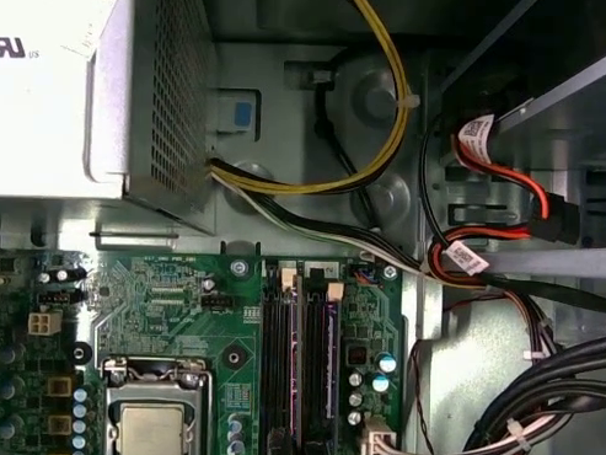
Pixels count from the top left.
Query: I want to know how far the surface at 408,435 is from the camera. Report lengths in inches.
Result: About 9.4 inches.
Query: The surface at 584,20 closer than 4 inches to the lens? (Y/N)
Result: N
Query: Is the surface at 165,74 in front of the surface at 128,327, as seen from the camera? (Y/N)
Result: Y
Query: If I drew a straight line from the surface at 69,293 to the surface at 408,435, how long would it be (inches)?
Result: They're about 7.0 inches apart.
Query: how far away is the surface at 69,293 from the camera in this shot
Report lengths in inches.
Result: 8.7 inches or so.
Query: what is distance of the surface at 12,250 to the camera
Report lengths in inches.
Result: About 8.9 inches.
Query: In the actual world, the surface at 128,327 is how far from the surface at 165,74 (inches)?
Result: ~5.6 inches
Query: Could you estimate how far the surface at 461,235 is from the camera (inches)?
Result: Approximately 8.0 inches.
